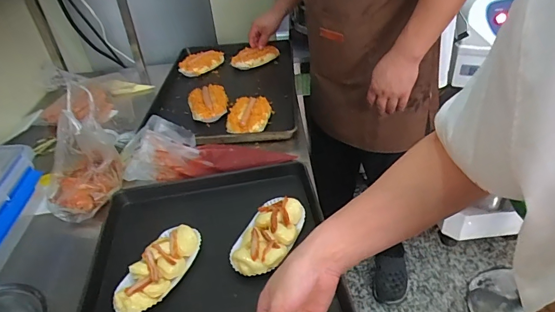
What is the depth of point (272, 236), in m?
0.647
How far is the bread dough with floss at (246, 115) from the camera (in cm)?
99.5
